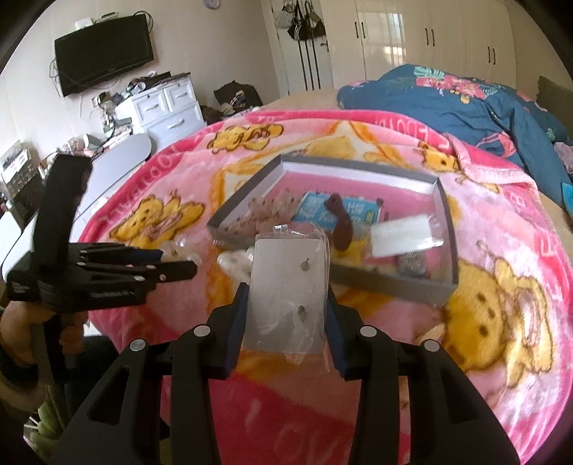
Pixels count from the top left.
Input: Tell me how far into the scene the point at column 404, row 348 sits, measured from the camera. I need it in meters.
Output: Roughly 0.068 meters
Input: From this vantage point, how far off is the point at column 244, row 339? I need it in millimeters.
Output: Roughly 102 millimeters
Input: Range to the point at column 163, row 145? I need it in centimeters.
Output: Roughly 121.3 centimeters
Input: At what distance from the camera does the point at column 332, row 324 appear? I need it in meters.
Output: Roughly 0.087 meters
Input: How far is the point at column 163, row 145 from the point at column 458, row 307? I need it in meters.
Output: Roughly 1.588 meters
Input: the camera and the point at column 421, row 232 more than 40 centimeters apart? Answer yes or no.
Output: No
